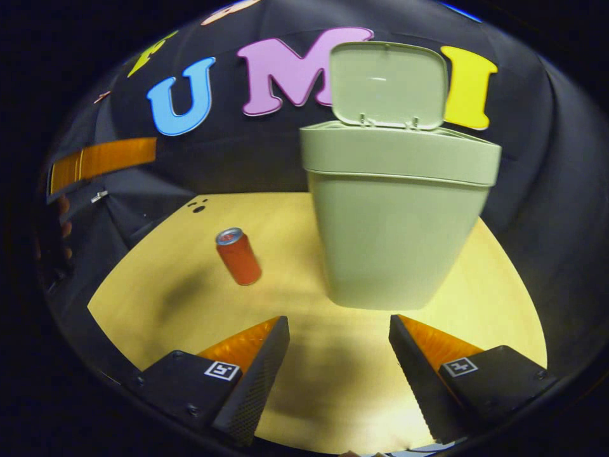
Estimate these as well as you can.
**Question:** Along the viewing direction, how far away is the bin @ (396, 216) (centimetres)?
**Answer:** 18.0

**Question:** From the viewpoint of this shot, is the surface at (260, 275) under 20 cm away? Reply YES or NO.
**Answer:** NO

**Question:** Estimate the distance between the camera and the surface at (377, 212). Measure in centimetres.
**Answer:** 18.3

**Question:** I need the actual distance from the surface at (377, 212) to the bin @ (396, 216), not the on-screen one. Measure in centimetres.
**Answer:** 1.9

